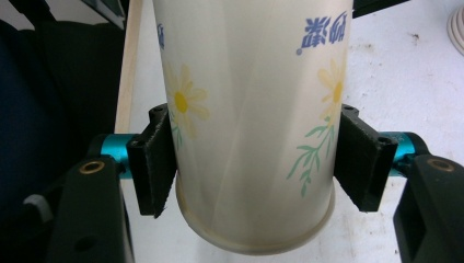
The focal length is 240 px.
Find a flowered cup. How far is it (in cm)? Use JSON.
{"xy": [253, 53], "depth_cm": 6.1}
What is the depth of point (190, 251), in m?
0.16
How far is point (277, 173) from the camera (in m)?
0.07
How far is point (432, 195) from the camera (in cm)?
5.7
